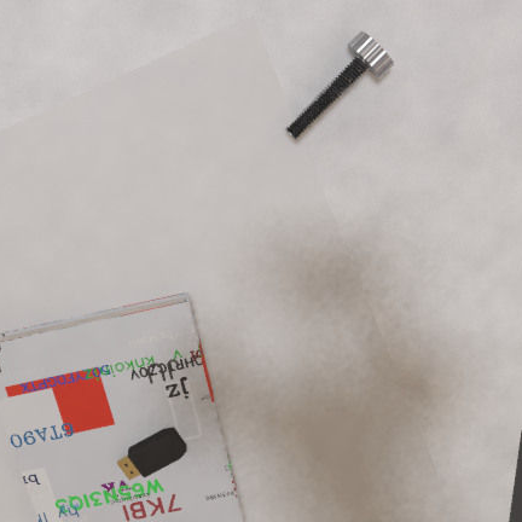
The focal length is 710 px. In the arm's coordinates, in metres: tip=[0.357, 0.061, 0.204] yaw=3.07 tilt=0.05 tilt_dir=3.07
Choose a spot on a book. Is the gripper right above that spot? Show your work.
Book: pixel (106, 409)
Spot straight below the gripper: (190, 124)
Error right in the picture ≈ -0.054 m
Error up in the picture ≈ -0.165 m
Picture right, in the arm's axes = (cos(yaw), sin(yaw)) = (cos(3.07), sin(3.07)) = (-0.997, 0.072)
Picture up, in the arm's axes = (-sin(yaw), cos(yaw)) = (-0.072, -0.997)
Move = error right × picture right + error up × picture up = -0.054 × (-0.997, 0.072) + (-0.165) × (-0.072, -0.997) = (0.066, 0.161) m
New position = tip + move = (0.357, 0.061) + (0.066, 0.161) = (0.423, 0.222) m
Distance to move = √(0.066² + 0.161²) = 0.174 m
Lined up (within 0.02 m)? 0.174 ≥ 0.02, so no
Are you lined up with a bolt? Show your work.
Bolt: pixel (347, 77)
Spot straight below the gripper: (190, 124)
Error right in the picture ≈ 0.081 m
Error up in the picture ≈ 0.024 m
Picture right, in the arm's axes = (cos(yaw), sin(yaw)) = (cos(3.07), sin(3.07)) = (-0.997, 0.072)
Picture up, in the arm's axes = (-sin(yaw), cos(yaw)) = (-0.072, -0.997)
Move = error right × picture right + error up × picture up = 0.081 × (-0.997, 0.072) + 0.024 × (-0.072, -0.997) = (-0.082, -0.018) m
New position = tip + move = (0.357, 0.061) + (-0.082, -0.018) = (0.275, 0.043) m
Distance to move = √((-0.082)² + (-0.018)²) = 0.084 m
Lined up (within 0.02 m)? 0.084 ≥ 0.02, so no
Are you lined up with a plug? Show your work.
Plug: pixel (152, 453)
Spot straight below the gripper: (190, 124)
Error right in the picture ≈ -0.028 m
Error up in the picture ≈ -0.192 m
Picture right, in the arm's axes = (cos(yaw), sin(yaw)) = (cos(3.07), sin(3.07)) = (-0.997, 0.072)
Picture up, in the arm's axes = (-sin(yaw), cos(yaw)) = (-0.072, -0.997)
Move = error right × picture right + error up × picture up = -0.028 × (-0.997, 0.072) + (-0.192) × (-0.072, -0.997) = (0.042, 0.189) m
New position = tip + move = (0.357, 0.061) + (0.042, 0.189) = (0.399, 0.250) m
Distance to move = √(0.042² + 0.189²) = 0.194 m
Lined up (within 0.02 m)? 0.194 ≥ 0.02, so no
